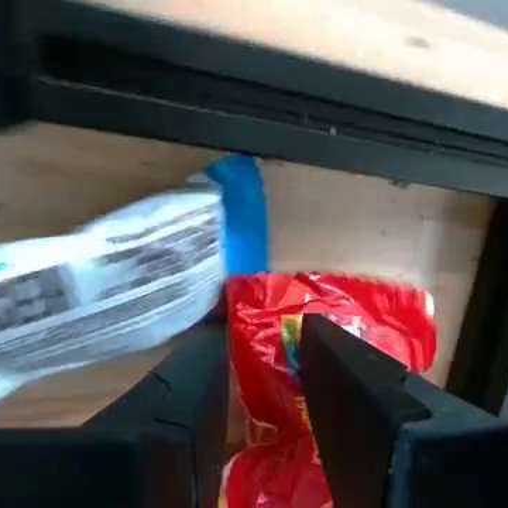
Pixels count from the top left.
False or true: from the camera, it is false that the red sweet @ 384,311 is left of the blue-white packet @ 21,305? Format: JSON
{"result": "true"}
Along the camera's left-right direction, which way would the red sweet @ 384,311 have to move to get farther from the blue-white packet @ 21,305: left or right? Format: JSON
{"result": "right"}
